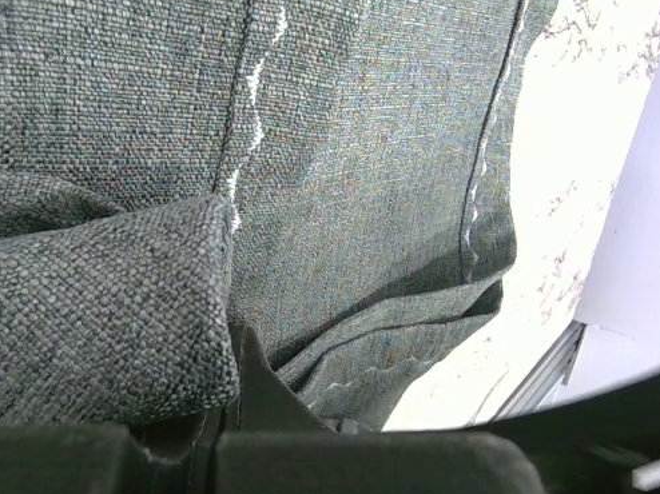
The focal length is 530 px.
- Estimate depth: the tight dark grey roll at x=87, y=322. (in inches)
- 3 inches.
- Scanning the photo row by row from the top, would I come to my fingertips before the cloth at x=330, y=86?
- No.
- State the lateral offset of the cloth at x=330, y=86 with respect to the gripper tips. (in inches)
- 1 inch to the right.
